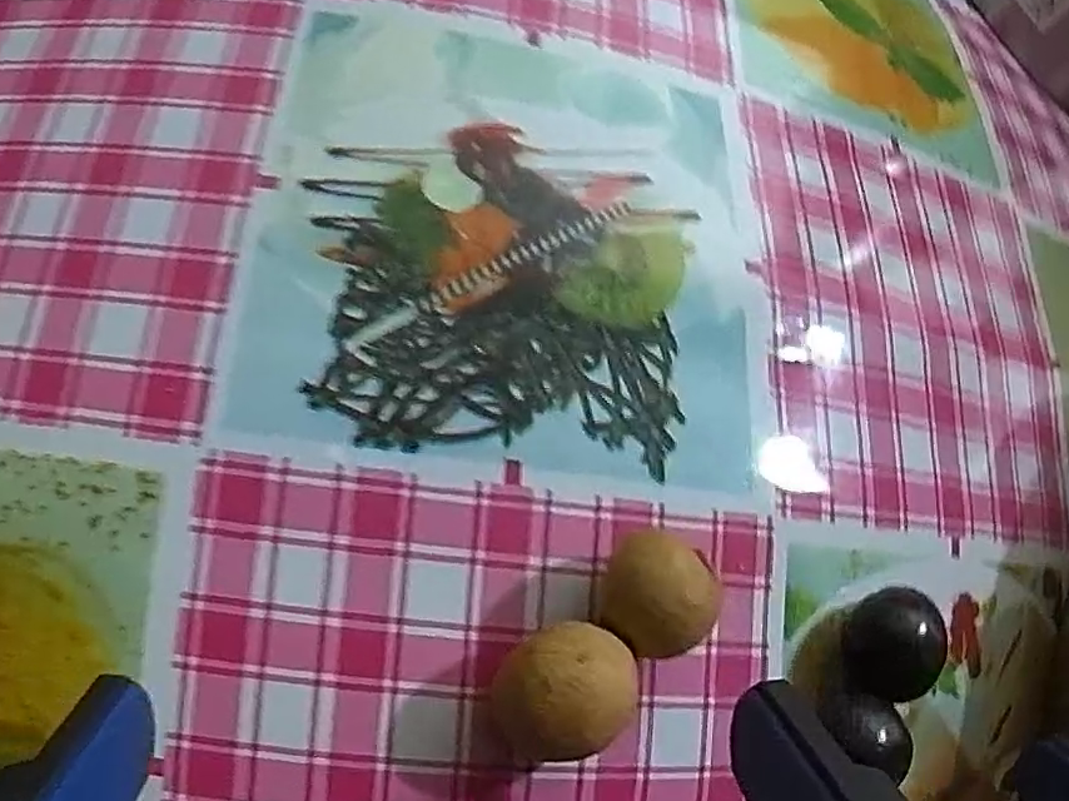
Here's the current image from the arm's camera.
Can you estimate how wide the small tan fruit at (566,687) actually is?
About 0.026 m across.
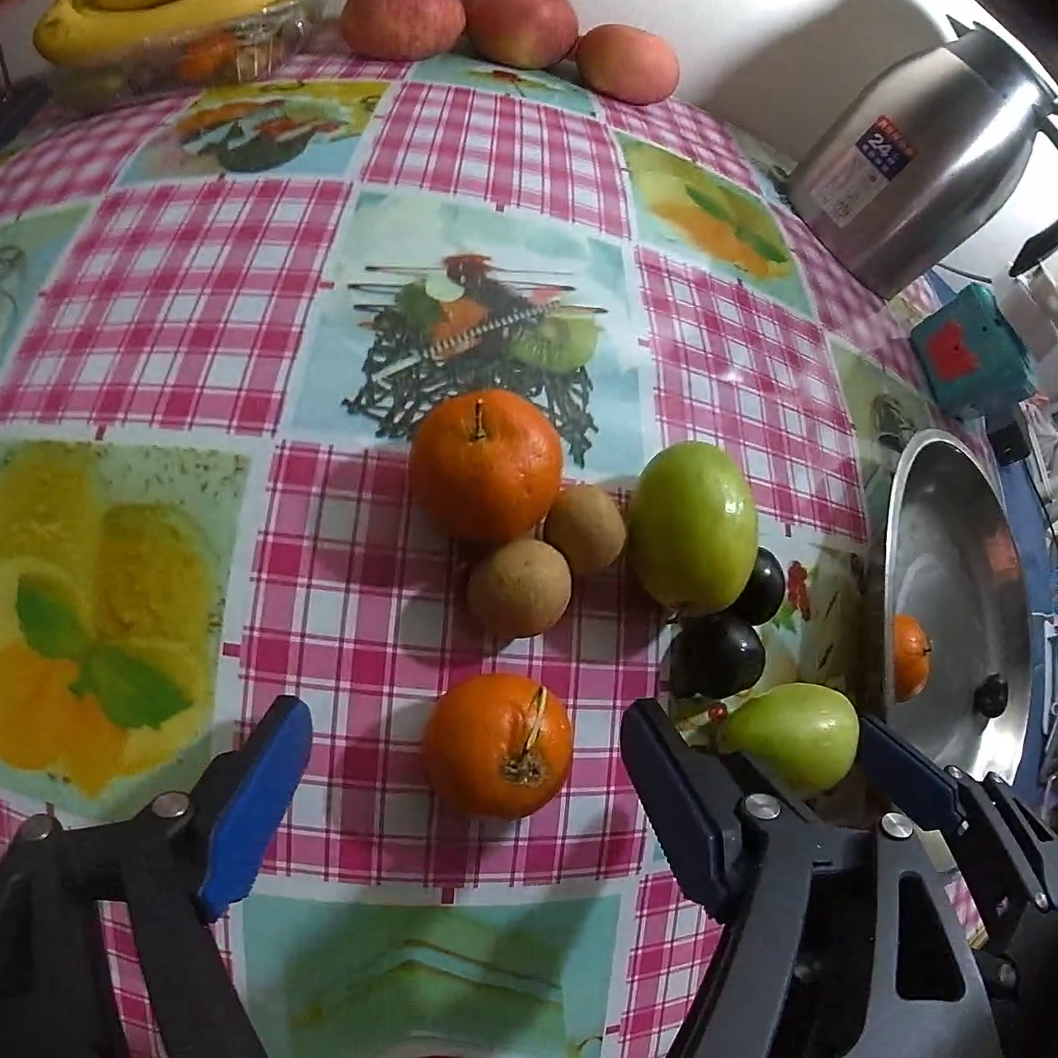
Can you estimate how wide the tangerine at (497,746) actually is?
About 0.034 m across.
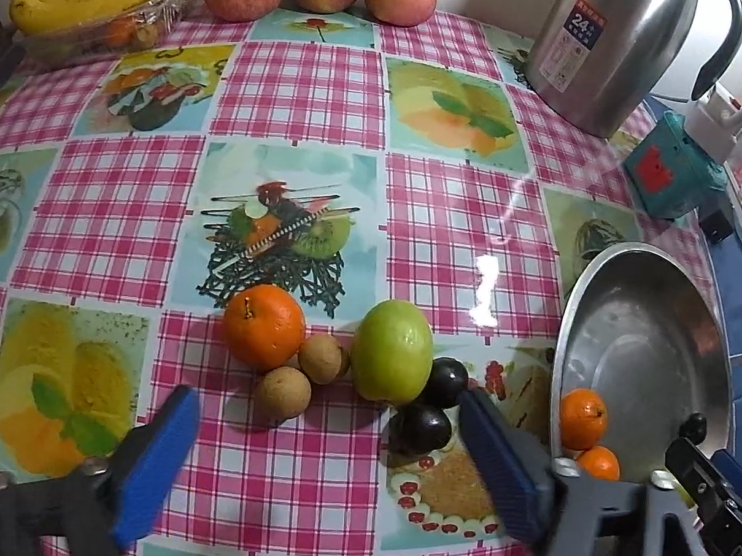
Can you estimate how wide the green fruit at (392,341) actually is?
About 0.037 m across.
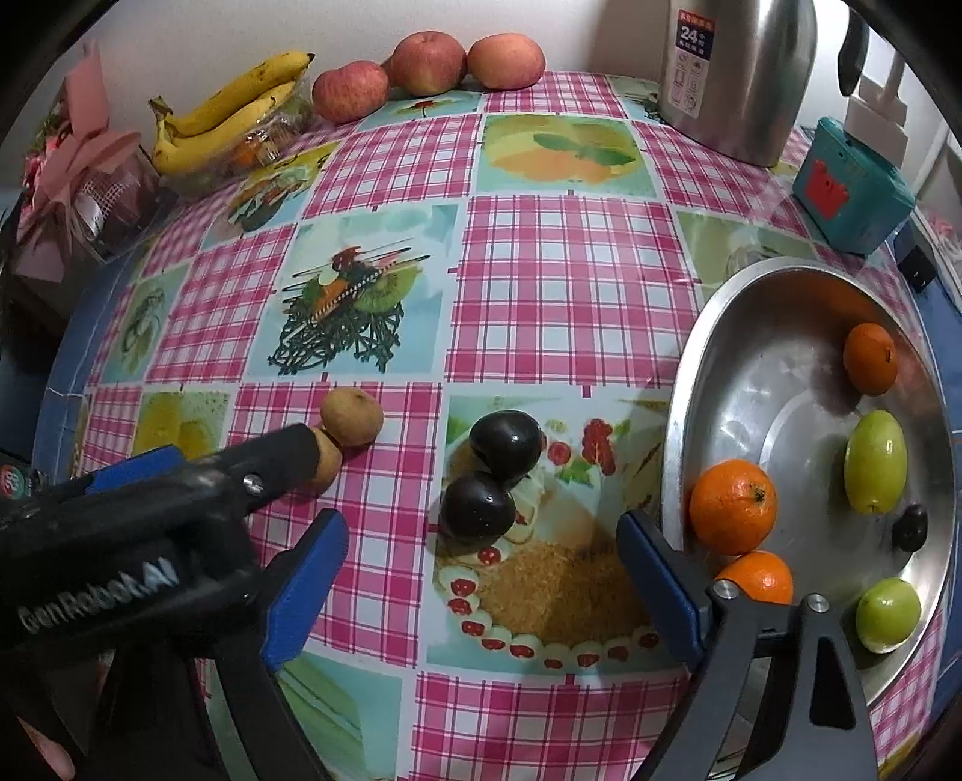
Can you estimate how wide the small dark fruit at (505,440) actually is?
About 0.024 m across.
